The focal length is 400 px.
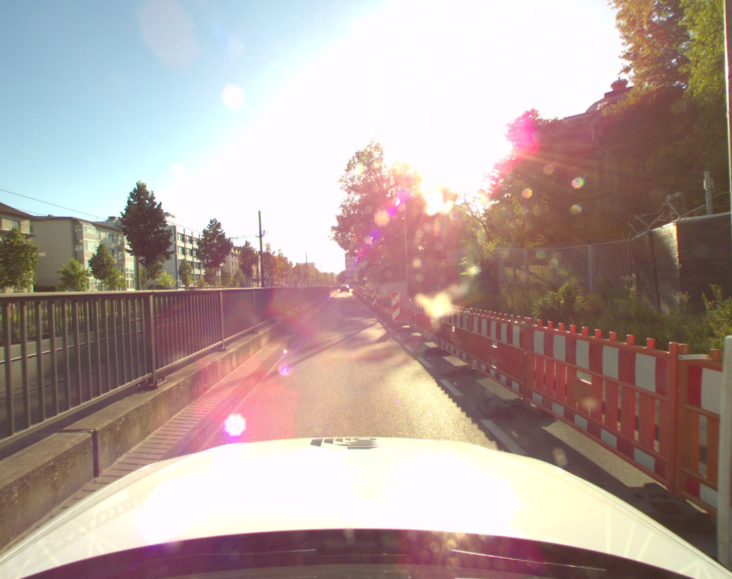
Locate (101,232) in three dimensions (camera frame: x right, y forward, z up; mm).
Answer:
(-45646, 66375, 9615)

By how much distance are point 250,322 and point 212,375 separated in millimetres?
3277

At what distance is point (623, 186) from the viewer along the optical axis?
151ft

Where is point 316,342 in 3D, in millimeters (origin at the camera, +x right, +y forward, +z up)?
(-1448, 11368, -1469)

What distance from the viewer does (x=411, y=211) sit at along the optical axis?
52.1 meters

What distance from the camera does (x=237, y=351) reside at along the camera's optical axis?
22.7 feet

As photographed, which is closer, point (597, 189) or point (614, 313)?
point (614, 313)

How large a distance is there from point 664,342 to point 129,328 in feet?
24.5

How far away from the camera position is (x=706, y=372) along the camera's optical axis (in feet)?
19.0

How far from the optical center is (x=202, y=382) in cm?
510

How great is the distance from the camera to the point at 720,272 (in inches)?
285

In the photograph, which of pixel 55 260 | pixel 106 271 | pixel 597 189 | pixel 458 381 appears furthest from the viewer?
pixel 55 260

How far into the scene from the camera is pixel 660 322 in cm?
780

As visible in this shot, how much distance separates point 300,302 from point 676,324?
562 inches

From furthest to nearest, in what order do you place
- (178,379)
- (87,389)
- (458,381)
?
(458,381) → (178,379) → (87,389)

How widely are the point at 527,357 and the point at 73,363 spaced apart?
183 inches

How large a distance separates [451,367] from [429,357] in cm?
170

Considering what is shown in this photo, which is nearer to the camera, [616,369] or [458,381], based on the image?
[616,369]

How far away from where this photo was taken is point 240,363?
7.01 metres

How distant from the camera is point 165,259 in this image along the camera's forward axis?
1806 centimetres

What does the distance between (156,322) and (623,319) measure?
27.6ft

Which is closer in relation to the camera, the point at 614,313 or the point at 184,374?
the point at 184,374

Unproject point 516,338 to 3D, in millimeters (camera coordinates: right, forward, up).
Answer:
(1899, 5301, -617)
